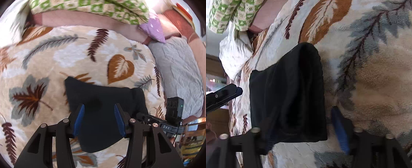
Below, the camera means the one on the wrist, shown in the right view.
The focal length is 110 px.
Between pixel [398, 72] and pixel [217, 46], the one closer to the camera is pixel [398, 72].
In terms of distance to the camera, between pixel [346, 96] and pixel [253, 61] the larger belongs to pixel [253, 61].
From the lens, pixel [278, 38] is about 32.4cm away.
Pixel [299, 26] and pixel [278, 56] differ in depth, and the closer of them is pixel [299, 26].
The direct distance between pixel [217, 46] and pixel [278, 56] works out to 124.7cm.
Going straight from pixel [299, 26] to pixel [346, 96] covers 19.9cm.
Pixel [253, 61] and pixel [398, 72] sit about 54.5cm from each other.
